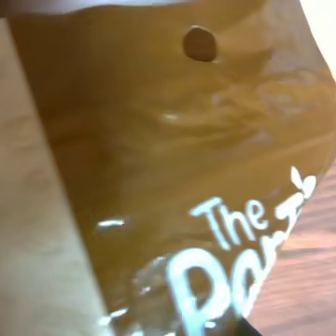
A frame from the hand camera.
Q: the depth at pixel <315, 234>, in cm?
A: approx. 16.7 cm
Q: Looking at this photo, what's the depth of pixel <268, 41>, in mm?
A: approx. 108 mm
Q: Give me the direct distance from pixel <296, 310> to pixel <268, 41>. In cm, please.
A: approx. 16.7 cm
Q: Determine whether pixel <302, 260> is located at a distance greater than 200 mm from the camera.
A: no
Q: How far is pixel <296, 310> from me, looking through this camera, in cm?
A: approx. 19.5 cm
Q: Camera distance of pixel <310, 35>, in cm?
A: approx. 11.2 cm
